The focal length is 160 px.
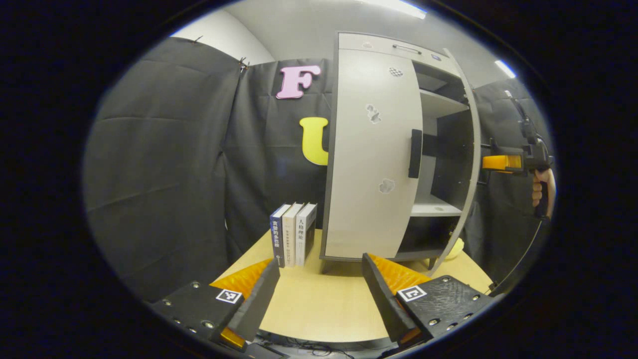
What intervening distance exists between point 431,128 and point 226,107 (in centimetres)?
120.3

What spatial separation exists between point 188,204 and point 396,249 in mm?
1001

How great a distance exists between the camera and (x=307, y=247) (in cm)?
65.7

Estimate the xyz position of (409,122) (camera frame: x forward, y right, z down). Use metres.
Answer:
(0.378, 0.266, -0.192)

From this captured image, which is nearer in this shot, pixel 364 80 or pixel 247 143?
pixel 364 80

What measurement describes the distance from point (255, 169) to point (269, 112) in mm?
433

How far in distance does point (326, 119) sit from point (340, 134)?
1.835 feet

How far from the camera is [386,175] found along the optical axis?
0.425 metres

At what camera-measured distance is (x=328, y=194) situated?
466 mm

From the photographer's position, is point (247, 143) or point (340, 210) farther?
point (247, 143)

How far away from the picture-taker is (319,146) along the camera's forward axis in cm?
92.6

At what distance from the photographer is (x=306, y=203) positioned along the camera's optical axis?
0.998m

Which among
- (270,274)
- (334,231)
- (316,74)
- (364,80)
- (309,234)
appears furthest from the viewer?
(316,74)

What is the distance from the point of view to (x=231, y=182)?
0.932 meters

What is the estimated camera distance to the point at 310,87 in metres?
0.885

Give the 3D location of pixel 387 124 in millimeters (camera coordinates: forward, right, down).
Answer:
(391, 193, -179)

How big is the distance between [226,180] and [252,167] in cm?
21.2

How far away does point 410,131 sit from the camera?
0.383 meters

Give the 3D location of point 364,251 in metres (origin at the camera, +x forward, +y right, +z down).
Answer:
(0.501, 0.164, 0.284)

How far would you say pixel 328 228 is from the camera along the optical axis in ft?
1.626

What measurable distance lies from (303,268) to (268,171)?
674 millimetres

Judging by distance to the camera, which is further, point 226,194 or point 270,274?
point 226,194

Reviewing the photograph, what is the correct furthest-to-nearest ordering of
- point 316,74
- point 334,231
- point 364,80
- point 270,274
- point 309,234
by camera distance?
point 316,74 > point 309,234 > point 334,231 > point 364,80 > point 270,274
